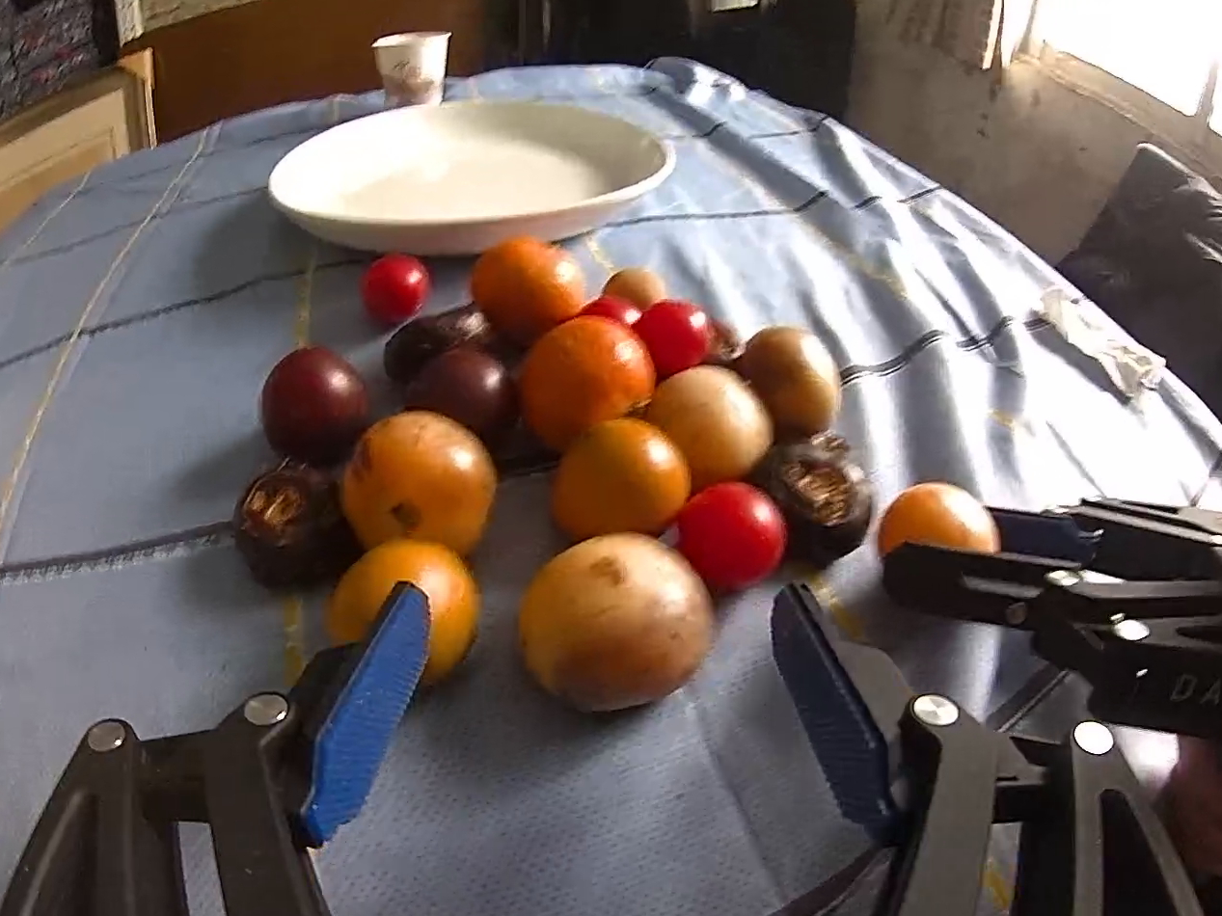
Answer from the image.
If image x increased to the left instead, would the x of the red tomato at x=733, y=536 minus the x of the paper cup be negative or positive?
A. negative
B. positive
A

Cropping slivers off the image's lower edge, which object is lost sooner, the paper cup or the brown-tan fruit at x=615, y=614?
A. the brown-tan fruit
B. the paper cup
A

Is a rightward move in the image the correct choice for getting from the orange fruit at x=620, y=479 to the paper cup?
A. no
B. yes
A

Reading the picture upward from its lower edge, which comes last, the paper cup or the orange fruit at x=620, y=479?
A. the paper cup
B. the orange fruit
A

If an editor dragged the two together until they overlapped, respecting occlusion by depth, which of the red tomato at x=733, y=536 or the paper cup would stay fully visible?
A. the red tomato
B. the paper cup
A

